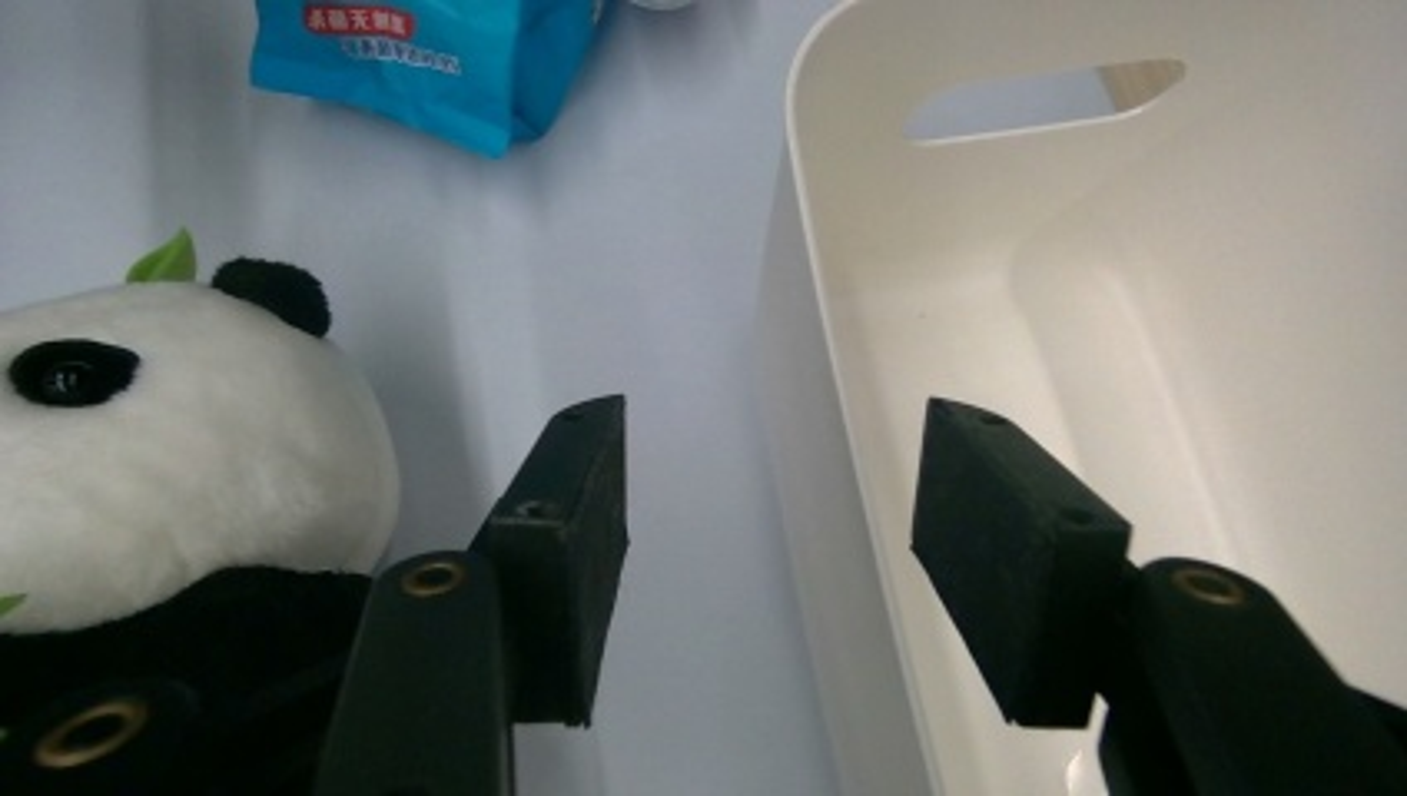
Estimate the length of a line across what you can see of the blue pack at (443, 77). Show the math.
True size ≈ 12.4 cm
Edges: (253, 77), (572, 77)
Size in the image = 572 - 253 = 319 px
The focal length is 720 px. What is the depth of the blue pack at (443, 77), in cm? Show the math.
Distance = focal length * true size / size in the image = 720 * 12.4 / 319 = 28.0 cm
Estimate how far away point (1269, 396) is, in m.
0.250
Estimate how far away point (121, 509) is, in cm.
16.4
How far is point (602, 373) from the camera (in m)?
0.286
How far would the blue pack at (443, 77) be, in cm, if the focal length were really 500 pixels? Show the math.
Distance = focal length * true size / size in the image = 500 * 12.4 / 319 = 19.4 cm
